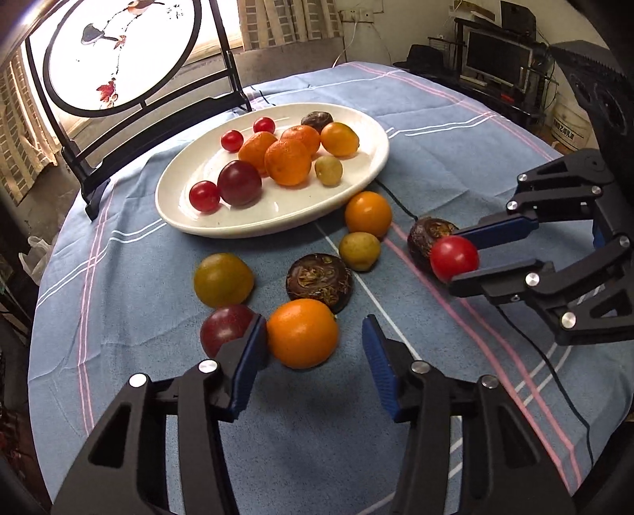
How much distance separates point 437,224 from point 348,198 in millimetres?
67

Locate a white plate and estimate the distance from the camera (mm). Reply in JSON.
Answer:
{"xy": [277, 226], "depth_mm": 161}

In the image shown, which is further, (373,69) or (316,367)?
(373,69)

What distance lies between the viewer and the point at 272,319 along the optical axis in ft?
0.405

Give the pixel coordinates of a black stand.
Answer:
(115, 56)

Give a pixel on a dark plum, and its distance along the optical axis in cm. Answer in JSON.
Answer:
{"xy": [224, 329], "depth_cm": 11.7}

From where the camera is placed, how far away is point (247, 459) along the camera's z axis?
3.92 inches

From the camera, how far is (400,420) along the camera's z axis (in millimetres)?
62

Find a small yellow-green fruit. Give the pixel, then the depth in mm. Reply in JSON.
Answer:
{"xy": [359, 252], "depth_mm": 154}

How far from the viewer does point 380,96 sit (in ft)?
1.239

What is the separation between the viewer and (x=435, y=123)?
29.8 cm

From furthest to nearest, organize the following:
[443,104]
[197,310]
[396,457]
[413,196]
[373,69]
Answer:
[373,69] > [443,104] > [413,196] > [197,310] > [396,457]

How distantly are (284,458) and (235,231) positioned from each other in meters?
0.145

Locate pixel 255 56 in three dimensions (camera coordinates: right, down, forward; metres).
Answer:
(-0.256, -0.902, 0.773)

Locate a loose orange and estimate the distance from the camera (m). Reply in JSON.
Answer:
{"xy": [303, 333], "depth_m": 0.114}

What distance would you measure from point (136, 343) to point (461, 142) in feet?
1.396

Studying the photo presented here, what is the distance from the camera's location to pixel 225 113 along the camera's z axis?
1.373 ft

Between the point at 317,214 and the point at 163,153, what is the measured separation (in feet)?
1.211

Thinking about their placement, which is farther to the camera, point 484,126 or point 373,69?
point 373,69

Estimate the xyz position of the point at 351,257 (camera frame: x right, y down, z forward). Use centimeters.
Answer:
(2.4, -0.2, 15.6)

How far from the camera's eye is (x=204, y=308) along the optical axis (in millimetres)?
163

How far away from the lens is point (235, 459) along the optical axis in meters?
0.099

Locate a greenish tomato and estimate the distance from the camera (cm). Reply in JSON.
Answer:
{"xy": [224, 279], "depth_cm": 14.5}
